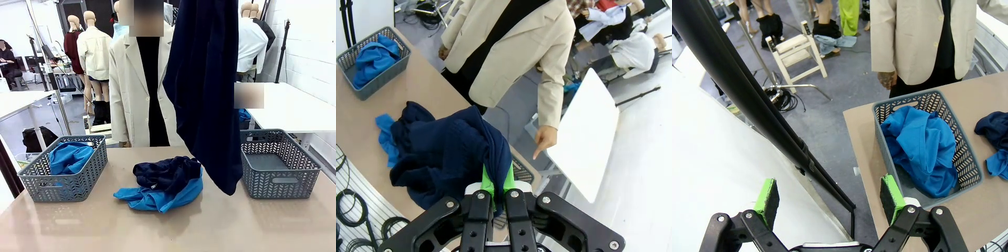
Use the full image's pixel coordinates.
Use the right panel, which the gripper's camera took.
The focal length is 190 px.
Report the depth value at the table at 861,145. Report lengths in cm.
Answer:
About 58.8 cm
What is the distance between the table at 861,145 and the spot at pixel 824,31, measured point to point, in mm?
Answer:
About 1650 mm
